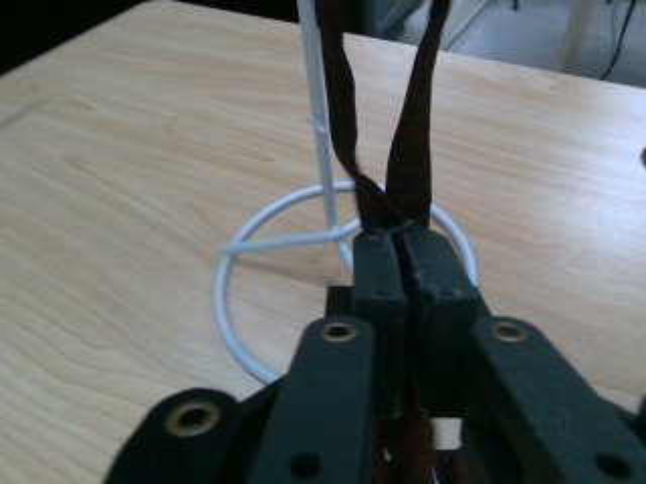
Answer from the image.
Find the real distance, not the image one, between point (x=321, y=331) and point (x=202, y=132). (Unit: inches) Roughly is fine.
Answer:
12 inches
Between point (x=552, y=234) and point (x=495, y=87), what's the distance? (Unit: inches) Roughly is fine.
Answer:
6 inches
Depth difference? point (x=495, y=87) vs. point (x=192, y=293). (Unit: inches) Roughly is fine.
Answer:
4 inches
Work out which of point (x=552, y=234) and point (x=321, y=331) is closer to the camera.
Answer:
point (x=321, y=331)
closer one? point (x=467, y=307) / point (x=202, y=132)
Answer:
point (x=467, y=307)
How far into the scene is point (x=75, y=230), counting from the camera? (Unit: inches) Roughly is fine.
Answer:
11 inches
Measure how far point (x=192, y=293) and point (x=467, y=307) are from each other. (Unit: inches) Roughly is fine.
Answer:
7 inches
